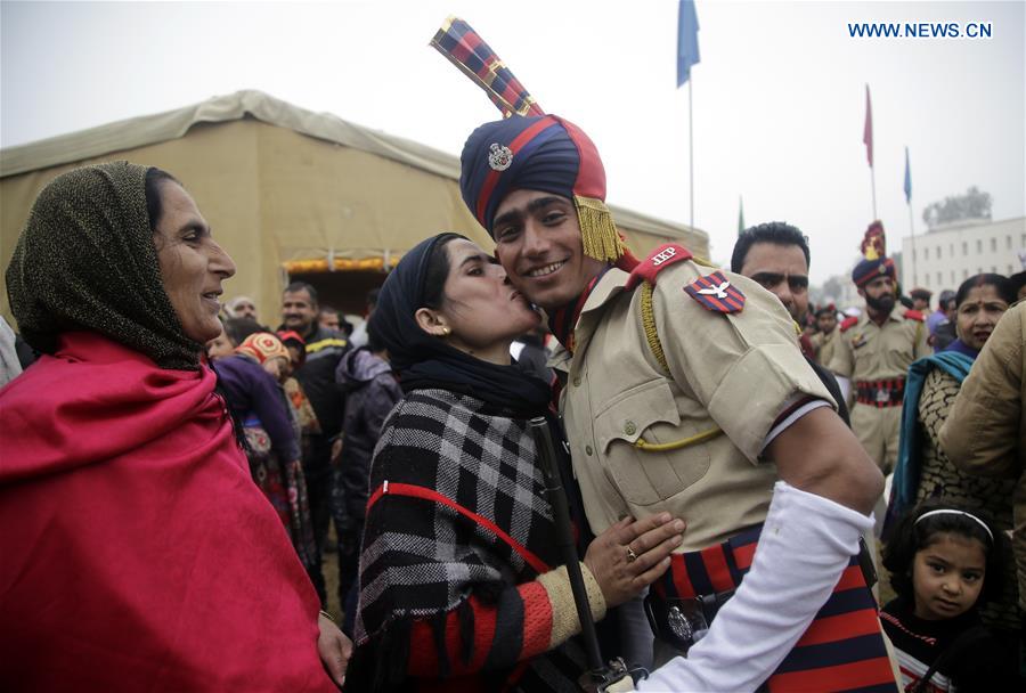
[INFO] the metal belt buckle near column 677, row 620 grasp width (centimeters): 6.9
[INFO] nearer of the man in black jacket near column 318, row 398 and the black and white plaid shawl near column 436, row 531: black and white plaid shawl
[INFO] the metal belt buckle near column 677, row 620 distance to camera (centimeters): 101.4
